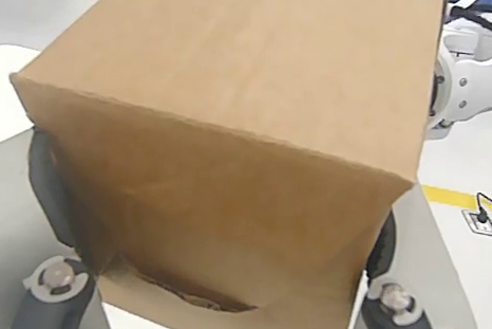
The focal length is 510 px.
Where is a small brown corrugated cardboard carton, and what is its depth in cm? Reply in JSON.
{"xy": [233, 114], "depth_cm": 8.9}
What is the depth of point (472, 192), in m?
1.92
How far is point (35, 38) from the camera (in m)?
2.24
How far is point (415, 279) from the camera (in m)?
0.09
